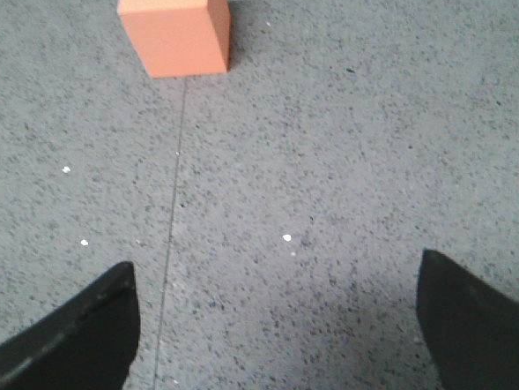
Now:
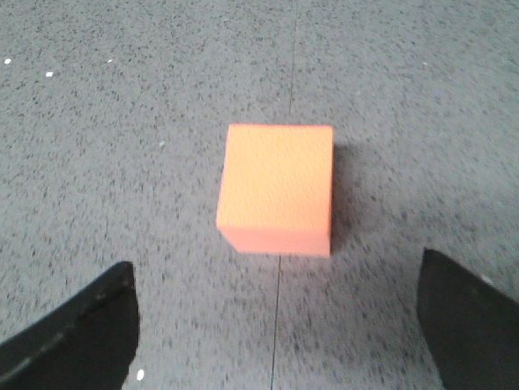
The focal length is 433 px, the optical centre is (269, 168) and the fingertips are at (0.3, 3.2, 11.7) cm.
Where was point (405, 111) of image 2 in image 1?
out of view
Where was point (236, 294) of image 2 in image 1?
[149, 106]
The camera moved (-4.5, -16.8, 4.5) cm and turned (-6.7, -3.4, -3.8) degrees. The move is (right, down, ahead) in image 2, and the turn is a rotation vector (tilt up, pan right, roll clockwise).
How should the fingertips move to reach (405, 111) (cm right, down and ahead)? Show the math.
Match in image 1: out of view, so can't triangulate
Depth by eye ≈ 30.9 cm
Right of the camera = (x − centre x) × depth / focal length = (405 − 269) × 30.9 / 433 = 9.7 cm
Down from the camera = (y − centre y) × depth / focal length = (111 − 168) × 30.9 / 433 = -4.1 cm
From the fingertips = (right, down, depth) − fingertips = (9.7, -4.1, 30.9) − (0.3, 3.2, 11.7) = (9.4, -7.3, 19.2) cm
Between the fingers? no
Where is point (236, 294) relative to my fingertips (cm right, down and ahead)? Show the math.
Match in image 1: (149, 106)
Lens distortion: small
Corrected for the turn = (149, 106) rotated by (6.7, 3.4, 3.8) degrees = (180, 47)
Disparity in y = 47 − 294 = -247 px
Pixels from centre = 47 − 168 = -121 px
Depth = (focal length × move down − pixels from centre × move ahead) / disparity = (433 × (-16.8) − (-121) × 4.5) / (-247) = (-7274.4 − (-544.5)) / (-247) = -6729.9 / (-247) = 27.2 cm
Right of the camera = (x − centre x) × depth / focal length = (236 − 269) × 27.2 / 433 = -2.1 cm
Down from the camera = (y − centre y) × depth / focal length = (294 − 168) × 27.2 / 433 = 7.9 cm
From the fingertips = (right, down, depth) − fingertips = (-2.1, 7.9, 27.2) − (0.3, 3.2, 11.7) = (-2.4, 4.7, 15.5) cm
Between the fingers? no
